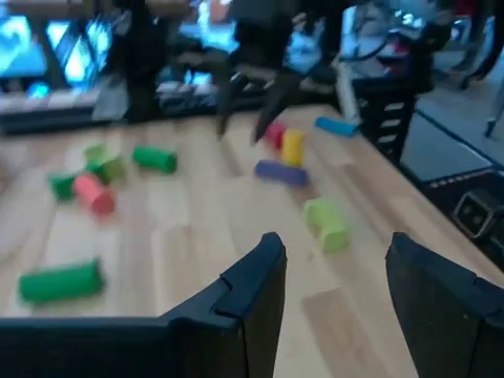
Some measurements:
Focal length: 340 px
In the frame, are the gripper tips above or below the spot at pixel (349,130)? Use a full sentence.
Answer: The gripper tips appear below the spot at pixel (349,130) in the frame.
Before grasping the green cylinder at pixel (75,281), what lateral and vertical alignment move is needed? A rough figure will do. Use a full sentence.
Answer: You point straight at the green cylinder at pixel (75,281) after moving 225 mm left and 131 mm down.
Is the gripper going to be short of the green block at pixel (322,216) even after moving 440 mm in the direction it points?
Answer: no
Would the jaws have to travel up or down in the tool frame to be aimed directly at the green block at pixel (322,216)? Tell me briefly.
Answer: The gripper should go down.
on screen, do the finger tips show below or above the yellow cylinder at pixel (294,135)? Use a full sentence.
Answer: In the picture, the finger tips are below the yellow cylinder at pixel (294,135).
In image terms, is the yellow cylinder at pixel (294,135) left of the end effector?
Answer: yes
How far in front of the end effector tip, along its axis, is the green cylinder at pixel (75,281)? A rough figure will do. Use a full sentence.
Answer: Ignoring sideways offset, the green cylinder at pixel (75,281) is ahead of the fingertips along the gripper's axis by 170 mm.
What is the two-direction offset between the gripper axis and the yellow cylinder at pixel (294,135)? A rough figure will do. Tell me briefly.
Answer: Move 25 mm left and 38 mm down.
